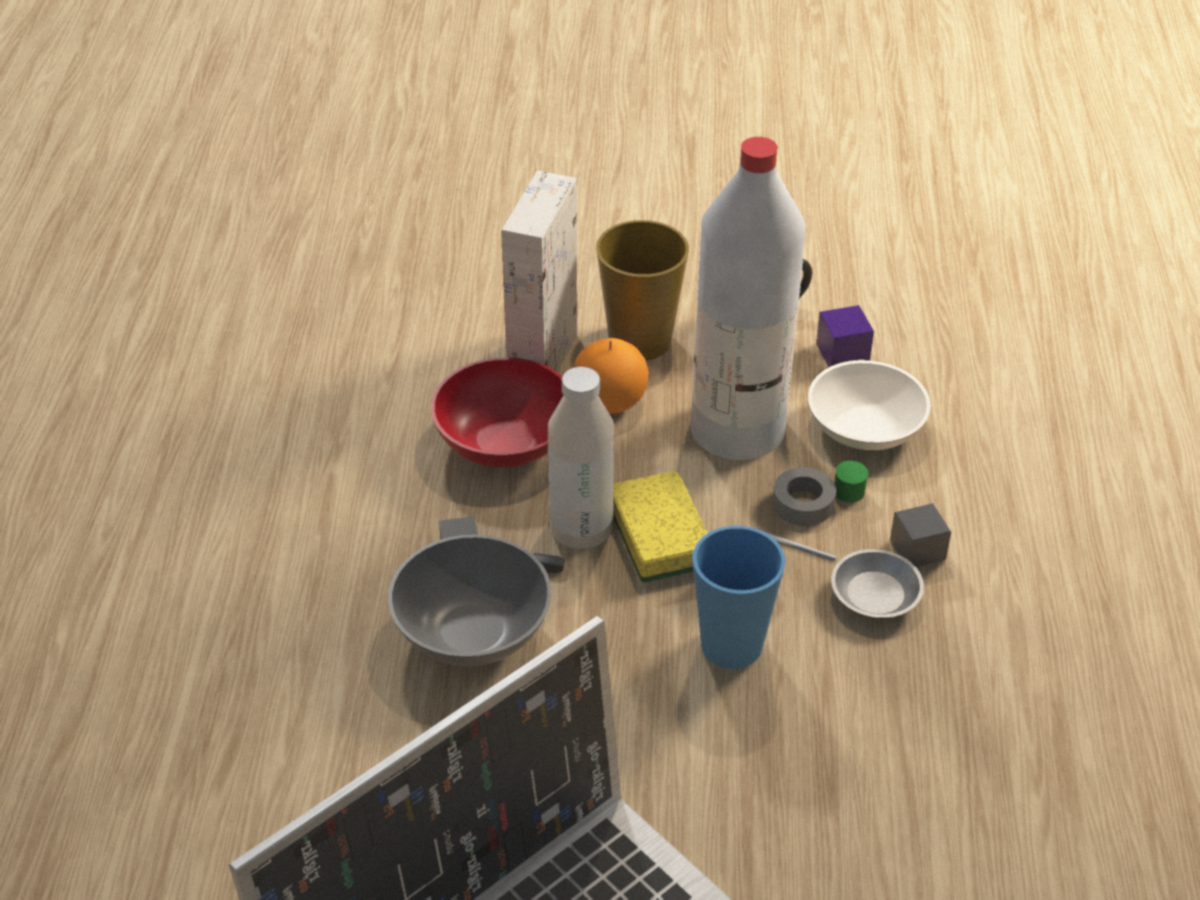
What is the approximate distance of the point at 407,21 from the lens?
2.24m

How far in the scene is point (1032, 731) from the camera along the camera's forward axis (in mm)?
1459

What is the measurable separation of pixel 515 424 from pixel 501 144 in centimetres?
46.3

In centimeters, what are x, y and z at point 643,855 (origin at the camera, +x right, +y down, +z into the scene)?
(3.2, 29.9, 135.8)

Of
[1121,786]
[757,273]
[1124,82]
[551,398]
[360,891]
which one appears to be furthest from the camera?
[1124,82]

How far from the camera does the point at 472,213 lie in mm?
1954

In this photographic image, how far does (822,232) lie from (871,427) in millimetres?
305

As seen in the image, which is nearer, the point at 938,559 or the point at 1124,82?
the point at 938,559

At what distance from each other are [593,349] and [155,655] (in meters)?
0.48

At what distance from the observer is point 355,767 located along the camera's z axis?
56.32 inches

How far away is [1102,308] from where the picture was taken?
1.84 meters

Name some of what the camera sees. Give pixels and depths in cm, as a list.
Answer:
- bottle (581, 463): 153.0 cm
- block (920, 535): 156.3 cm

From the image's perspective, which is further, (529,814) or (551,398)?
(551,398)

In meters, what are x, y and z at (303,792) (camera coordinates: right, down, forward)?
(-0.227, 0.262, 1.413)

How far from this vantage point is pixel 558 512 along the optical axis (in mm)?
1581

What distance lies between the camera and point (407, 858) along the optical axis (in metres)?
1.25

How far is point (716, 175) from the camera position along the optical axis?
6.582 feet

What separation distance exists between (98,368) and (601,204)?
0.55 metres
